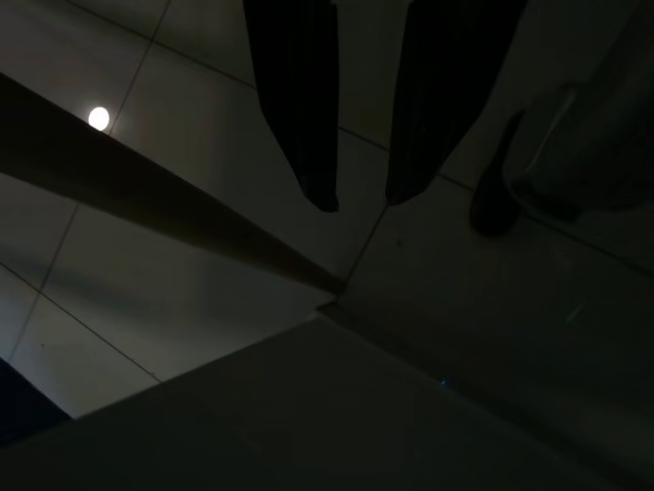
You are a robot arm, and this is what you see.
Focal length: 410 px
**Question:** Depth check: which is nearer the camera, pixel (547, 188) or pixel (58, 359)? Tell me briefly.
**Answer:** Pixel (547, 188) is closer.

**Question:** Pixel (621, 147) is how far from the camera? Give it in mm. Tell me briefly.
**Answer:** Somewhere near 224 mm.

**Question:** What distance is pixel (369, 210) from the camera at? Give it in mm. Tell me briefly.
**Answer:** The camera is 692 mm from pixel (369, 210).

